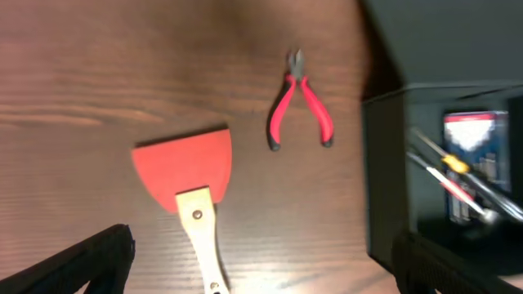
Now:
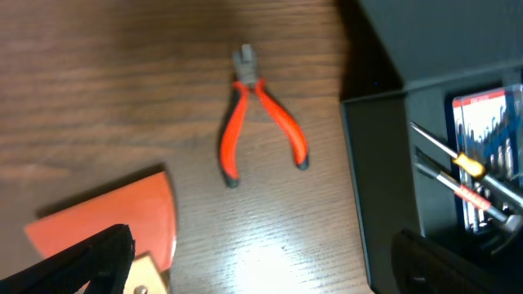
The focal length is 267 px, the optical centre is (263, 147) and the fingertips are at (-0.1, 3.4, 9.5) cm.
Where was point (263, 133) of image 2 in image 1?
[301, 116]
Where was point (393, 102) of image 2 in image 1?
[397, 98]
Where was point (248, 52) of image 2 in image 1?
[299, 56]
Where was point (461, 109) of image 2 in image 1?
[454, 123]
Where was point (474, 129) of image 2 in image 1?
[461, 139]
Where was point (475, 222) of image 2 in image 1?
[459, 213]
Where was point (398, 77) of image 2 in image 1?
[402, 78]
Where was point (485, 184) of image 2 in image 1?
[466, 179]
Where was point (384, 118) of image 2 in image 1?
[391, 110]
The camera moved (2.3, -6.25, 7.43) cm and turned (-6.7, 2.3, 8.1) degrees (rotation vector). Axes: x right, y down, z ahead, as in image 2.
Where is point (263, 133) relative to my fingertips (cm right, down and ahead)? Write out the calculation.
In image 1: (301, 116)
Lens distortion: small
Corrected for the turn = (301, 116) rotated by (6.7, -2.3, -8.1) degrees = (284, 80)
Disparity in y = 80 - 133 = -53 px
Pixels from centre = 80 - 147 = -67 px
Depth = (focal length * move down - pixels from centre * move ahead) / disparity = (267 * (-6.25) - (-67) * 7.43) / (-53) = (-1668.75 - (-497.81)) / (-53) = -1170.94 / (-53) = 22.1 cm
Right of the camera = (x - centre x) * depth / focal length = (263 - 263) * 22.1 / 267 = 0.0 cm
Down from the camera = (y - centre y) * depth / focal length = (133 - 147) * 22.1 / 267 = -1.2 cm
Offset = (right, down, depth) - fingertips = (0.0, -1.2, 22.1) - (-0.1, 3.4, 9.5) = (0.1, -4.6, 12.6) cm
Is that point where the fingertips would close? no
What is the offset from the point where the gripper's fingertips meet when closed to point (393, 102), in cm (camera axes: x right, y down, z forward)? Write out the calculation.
In image 1: (397, 98)
Lens distortion: small
Corrected for the turn = (397, 98) rotated by (6.7, -2.3, -8.1) degrees = (377, 48)
Disparity in y = 48 - 102 = -54 px
Pixels from centre = 48 - 147 = -99 px
Depth = (focal length * move down - pixels from centre * move ahead) / disparity = (267 * (-6.25) - (-99) * 7.43) / (-54) = (-1668.75 - (-735.57)) / (-54) = -933.18 / (-54) = 17.3 cm
Right of the camera = (x - centre x) * depth / focal length = (393 - 263) * 17.3 / 267 = 8.4 cm
Down from the camera = (y - centre y) * depth / focal length = (102 - 147) * 17.3 / 267 = -2.9 cm
Offset = (right, down, depth) - fingertips = (8.4, -2.9, 17.3) - (-0.1, 3.4, 9.5) = (8.5, -6.3, 7.8) cm
Is that point where the fingertips would close? no
